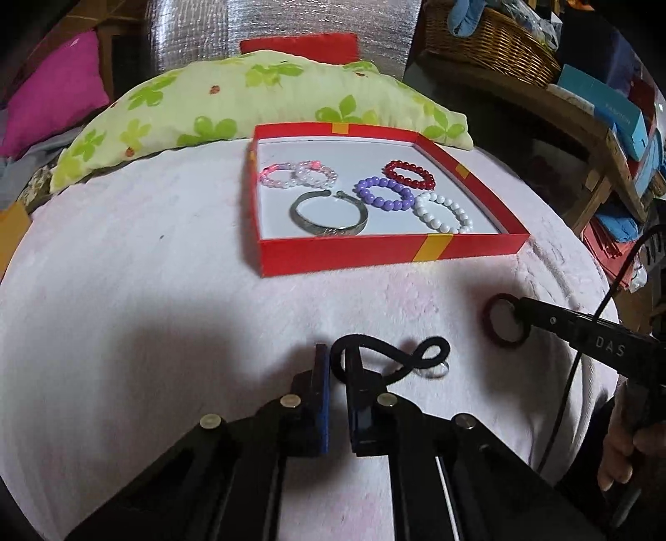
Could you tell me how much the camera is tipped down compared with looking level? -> 48 degrees
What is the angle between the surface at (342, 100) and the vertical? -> 24 degrees
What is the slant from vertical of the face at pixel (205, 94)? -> 48 degrees
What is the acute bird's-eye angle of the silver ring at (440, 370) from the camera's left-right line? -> 12 degrees
